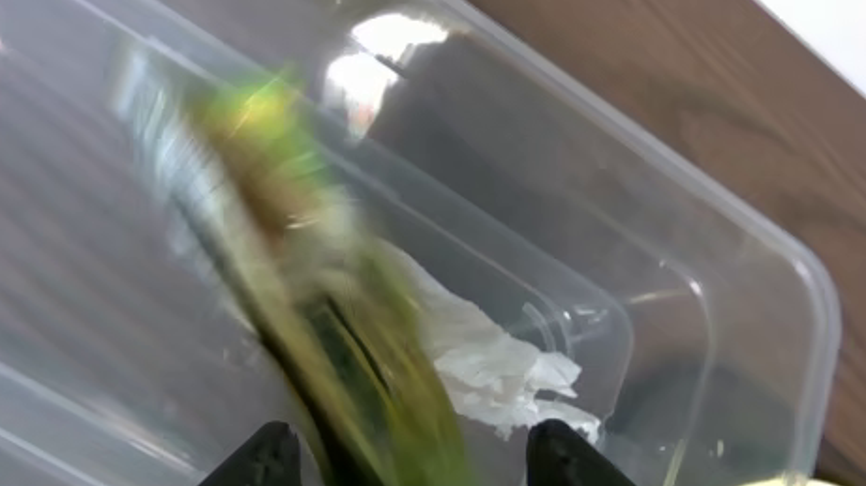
How far left or right of the fingertips is the white tissue (cm)?
Answer: 3.1 cm to the right.
How far does the TCP still need to travel forward to reach the level of the white tissue (cm)?
Answer: 10.8 cm.
